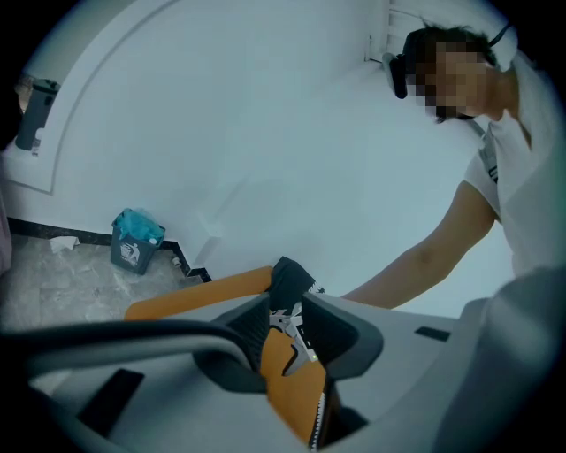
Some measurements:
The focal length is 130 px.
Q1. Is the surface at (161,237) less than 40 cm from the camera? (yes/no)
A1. No.

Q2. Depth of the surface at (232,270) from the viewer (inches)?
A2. 30.8 in.

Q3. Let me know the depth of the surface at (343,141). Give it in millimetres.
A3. 681 mm.

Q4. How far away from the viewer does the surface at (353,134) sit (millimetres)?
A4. 669 mm.

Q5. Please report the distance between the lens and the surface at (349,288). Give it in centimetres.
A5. 58.7 cm.

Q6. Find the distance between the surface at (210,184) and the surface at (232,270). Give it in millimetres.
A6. 548 mm.

